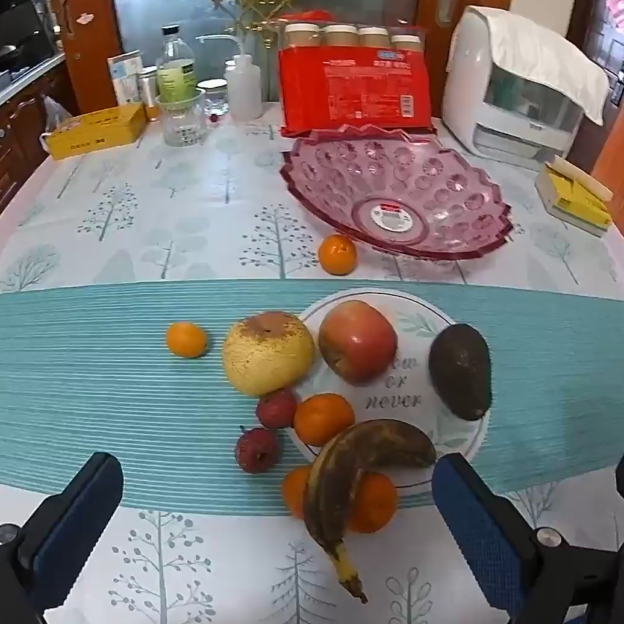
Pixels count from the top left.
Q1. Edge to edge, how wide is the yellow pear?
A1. 7.0 cm.

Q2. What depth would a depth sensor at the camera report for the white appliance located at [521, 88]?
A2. 40.4 cm.

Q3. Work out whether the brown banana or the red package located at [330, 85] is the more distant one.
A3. The red package.

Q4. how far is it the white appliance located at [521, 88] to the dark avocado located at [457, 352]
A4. 54.4 cm.

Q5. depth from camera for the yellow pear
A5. 26.2 cm.

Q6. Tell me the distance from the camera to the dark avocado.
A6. 27.7 cm.

